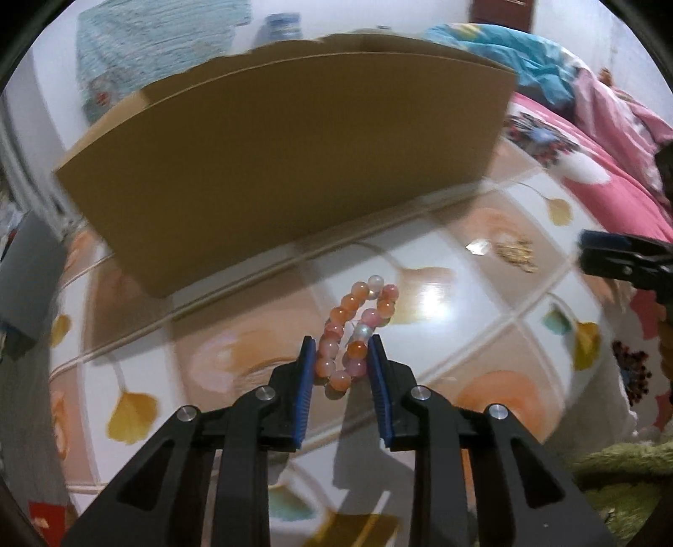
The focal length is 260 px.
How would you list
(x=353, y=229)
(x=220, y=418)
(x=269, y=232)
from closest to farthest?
(x=220, y=418), (x=269, y=232), (x=353, y=229)

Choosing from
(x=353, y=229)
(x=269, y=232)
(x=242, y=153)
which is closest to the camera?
(x=242, y=153)

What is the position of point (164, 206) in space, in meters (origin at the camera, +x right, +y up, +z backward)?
(-0.084, 0.037, -0.101)

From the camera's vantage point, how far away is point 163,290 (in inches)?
5.66

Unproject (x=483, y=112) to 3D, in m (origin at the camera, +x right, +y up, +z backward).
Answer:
(0.104, 0.122, -0.133)

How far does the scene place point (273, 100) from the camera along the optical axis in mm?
85

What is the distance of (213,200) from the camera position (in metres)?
0.11

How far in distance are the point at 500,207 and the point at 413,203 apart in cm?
8.3

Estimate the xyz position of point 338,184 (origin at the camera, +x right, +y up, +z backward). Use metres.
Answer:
(0.001, 0.058, -0.144)

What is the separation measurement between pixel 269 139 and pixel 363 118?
4.8 cm

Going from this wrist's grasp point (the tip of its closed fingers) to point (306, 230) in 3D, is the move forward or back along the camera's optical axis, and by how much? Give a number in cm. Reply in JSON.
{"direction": "forward", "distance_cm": 3.5}

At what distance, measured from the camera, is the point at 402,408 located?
0.07 metres

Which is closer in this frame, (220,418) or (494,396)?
(220,418)

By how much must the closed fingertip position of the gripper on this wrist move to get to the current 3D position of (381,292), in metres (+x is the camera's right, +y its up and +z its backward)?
(0.025, 0.030, -0.013)

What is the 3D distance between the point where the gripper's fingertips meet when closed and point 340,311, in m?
0.02

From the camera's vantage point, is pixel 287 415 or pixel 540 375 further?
pixel 540 375

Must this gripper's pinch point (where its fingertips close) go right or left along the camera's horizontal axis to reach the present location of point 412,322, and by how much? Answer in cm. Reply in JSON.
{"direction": "right", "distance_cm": 4.1}

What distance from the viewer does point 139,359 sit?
12.5 cm

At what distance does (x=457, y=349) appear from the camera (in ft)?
0.41

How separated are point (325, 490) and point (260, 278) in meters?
0.12

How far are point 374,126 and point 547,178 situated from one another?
0.24 meters

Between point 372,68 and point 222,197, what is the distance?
9.5cm

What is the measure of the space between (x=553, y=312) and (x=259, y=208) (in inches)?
7.95

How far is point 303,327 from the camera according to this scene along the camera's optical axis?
0.14m

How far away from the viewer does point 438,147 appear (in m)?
0.15

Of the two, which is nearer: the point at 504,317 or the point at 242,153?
the point at 242,153

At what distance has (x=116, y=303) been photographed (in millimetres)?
146
